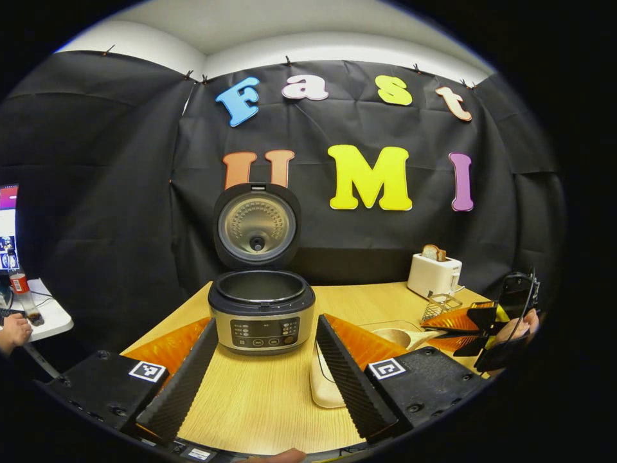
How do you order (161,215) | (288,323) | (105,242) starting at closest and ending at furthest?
(288,323) < (105,242) < (161,215)

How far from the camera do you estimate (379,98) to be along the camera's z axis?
707 mm

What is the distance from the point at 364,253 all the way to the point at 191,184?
81.2cm

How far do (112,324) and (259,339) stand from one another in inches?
30.34

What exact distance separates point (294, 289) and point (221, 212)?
0.26m

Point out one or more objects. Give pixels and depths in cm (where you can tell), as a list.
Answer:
- rice cooker (260, 316): 29.7 cm
- bottle (20, 289)
- wooden table (258, 398)
- holder (441, 305)

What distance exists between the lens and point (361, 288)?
2.541 feet

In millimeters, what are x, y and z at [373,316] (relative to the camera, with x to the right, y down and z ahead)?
(199, 271, 525)

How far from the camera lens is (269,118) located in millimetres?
790

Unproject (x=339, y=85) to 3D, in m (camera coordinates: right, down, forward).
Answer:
(0.195, -0.778, 0.728)

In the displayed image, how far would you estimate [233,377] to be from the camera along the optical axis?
9.77 inches

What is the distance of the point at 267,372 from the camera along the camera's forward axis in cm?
27.7

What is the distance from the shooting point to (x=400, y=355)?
2.93 inches

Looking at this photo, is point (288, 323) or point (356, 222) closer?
point (288, 323)

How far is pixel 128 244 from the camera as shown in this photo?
0.59 metres

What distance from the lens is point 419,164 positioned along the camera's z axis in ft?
2.33

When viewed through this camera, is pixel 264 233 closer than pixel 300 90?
Yes

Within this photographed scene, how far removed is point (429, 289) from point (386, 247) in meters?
0.26
